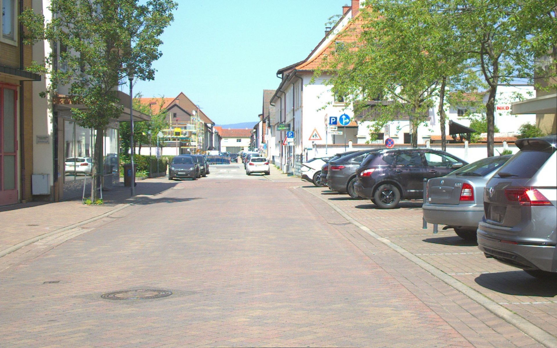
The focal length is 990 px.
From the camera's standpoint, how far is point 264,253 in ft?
49.8

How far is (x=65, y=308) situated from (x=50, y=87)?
70.0 ft

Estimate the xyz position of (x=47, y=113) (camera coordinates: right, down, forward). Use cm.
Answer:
(-708, -174, 3071)

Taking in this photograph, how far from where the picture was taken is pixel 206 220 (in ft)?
75.5

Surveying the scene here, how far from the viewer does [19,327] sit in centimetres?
919

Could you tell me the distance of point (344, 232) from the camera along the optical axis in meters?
20.0

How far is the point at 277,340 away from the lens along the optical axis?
8.14 meters

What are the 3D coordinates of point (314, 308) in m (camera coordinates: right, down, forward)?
(0.38, 1.35, 9.79)

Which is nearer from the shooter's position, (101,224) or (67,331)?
(67,331)

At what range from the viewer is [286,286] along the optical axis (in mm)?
11555

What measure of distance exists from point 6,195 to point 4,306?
57.3 feet

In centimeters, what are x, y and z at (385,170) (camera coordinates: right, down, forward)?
(292, -1, 2665)

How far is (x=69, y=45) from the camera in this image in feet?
96.5

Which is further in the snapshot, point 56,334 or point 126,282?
point 126,282

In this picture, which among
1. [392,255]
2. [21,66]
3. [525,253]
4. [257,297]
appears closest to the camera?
[525,253]

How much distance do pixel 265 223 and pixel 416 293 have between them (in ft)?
38.1

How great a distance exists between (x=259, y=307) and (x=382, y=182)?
55.8ft

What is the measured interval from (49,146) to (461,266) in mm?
20018

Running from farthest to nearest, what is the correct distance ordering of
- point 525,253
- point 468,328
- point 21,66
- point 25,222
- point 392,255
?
point 21,66 > point 25,222 > point 392,255 > point 525,253 > point 468,328

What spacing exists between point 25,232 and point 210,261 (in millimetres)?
6910

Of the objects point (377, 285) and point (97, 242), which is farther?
point (97, 242)

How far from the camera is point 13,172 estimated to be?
28.1 meters

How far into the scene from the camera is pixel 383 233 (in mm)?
19755
